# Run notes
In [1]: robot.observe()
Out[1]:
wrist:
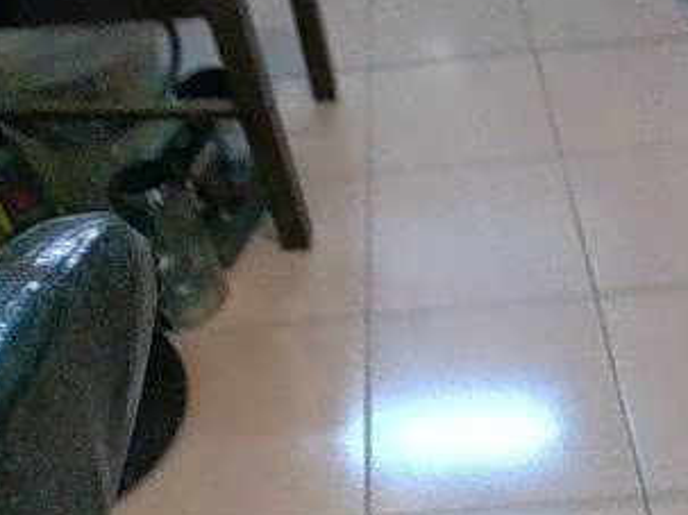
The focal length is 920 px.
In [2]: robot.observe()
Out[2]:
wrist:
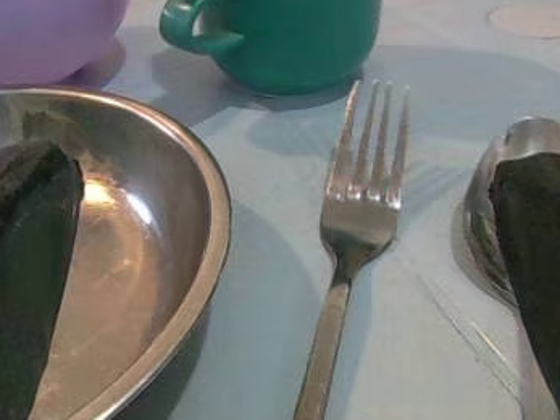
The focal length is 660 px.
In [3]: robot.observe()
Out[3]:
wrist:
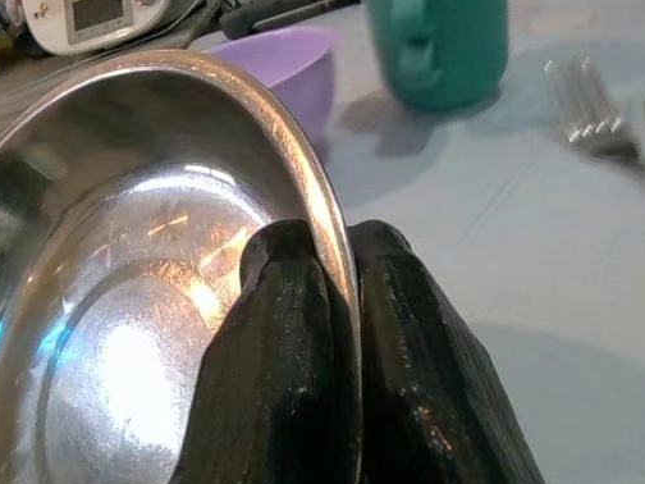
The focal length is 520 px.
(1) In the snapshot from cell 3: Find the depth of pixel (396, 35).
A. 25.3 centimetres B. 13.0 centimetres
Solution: A. 25.3 centimetres
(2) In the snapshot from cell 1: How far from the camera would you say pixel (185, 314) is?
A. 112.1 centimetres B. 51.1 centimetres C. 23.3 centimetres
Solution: A. 112.1 centimetres
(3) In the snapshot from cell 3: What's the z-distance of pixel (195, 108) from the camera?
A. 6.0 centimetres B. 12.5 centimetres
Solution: B. 12.5 centimetres
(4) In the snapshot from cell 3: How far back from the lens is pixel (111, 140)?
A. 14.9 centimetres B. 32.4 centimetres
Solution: A. 14.9 centimetres
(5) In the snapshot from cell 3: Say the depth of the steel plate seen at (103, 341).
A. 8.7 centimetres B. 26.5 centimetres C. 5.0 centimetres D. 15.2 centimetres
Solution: D. 15.2 centimetres
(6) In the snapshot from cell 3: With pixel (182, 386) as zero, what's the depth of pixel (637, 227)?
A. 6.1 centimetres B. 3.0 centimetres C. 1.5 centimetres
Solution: A. 6.1 centimetres
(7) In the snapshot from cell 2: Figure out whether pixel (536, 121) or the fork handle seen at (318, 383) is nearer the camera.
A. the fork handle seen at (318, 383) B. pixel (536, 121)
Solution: A. the fork handle seen at (318, 383)
